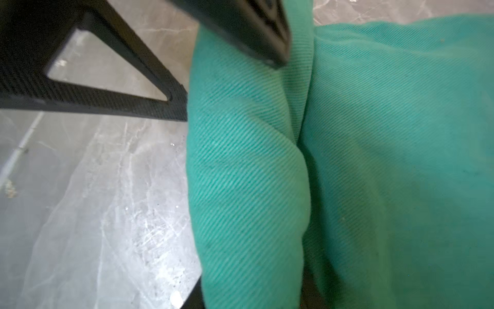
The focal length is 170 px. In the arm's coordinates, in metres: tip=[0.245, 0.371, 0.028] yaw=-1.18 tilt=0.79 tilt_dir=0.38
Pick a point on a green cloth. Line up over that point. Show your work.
Green cloth: pixel (369, 121)
Going straight down, the gripper lands at: (250, 247)
Error right in the picture ≈ 0.076 m
Error up in the picture ≈ 0.072 m
Picture right, in the arm's axes = (cos(yaw), sin(yaw)) = (cos(-1.18), sin(-1.18)) = (0.381, -0.925)
Picture up, in the arm's axes = (-sin(yaw), cos(yaw)) = (0.925, 0.381)
Move = error right * picture right + error up * picture up = 0.076 * (0.381, -0.925) + 0.072 * (0.925, 0.381) = (0.096, -0.043) m
Goal = tip + move = (0.245, 0.371) + (0.096, -0.043) = (0.341, 0.328) m
Distance to move = sqrt(0.096^2 + (-0.043)^2) = 0.105 m
Lined up already (within 0.02 m)? 0.105 >= 0.02, so no
